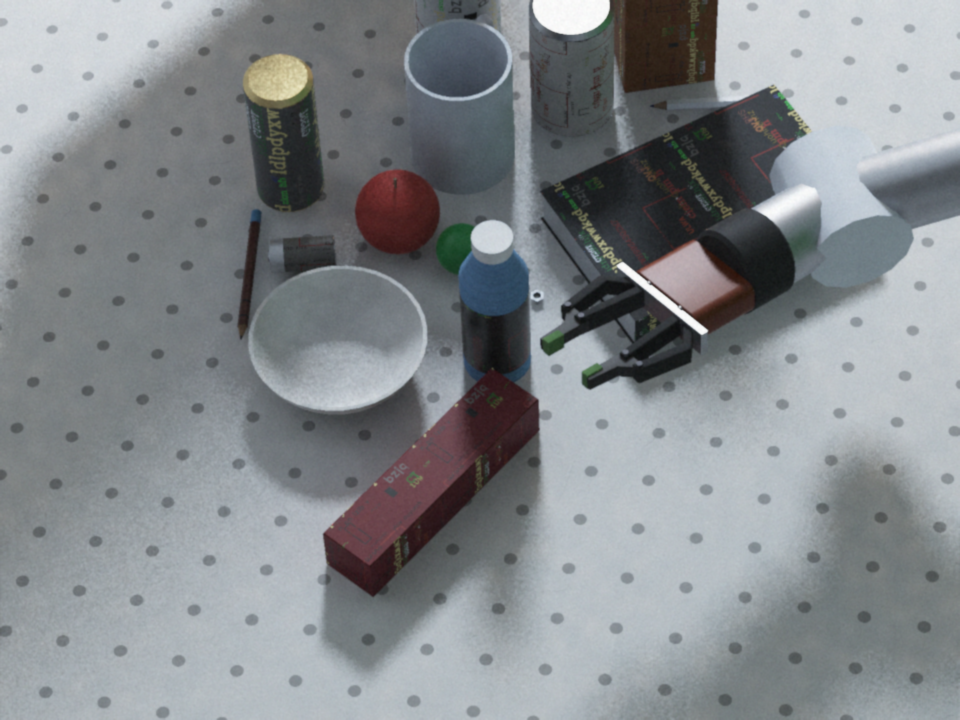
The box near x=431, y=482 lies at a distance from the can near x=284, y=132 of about 0.31 m.
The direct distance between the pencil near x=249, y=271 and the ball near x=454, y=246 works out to 0.16 m.
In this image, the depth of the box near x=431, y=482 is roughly 2.38 m.
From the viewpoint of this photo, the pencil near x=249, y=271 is 2.54 m away.
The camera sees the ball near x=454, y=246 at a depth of 2.51 m.
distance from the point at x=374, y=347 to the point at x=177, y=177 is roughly 0.23 m
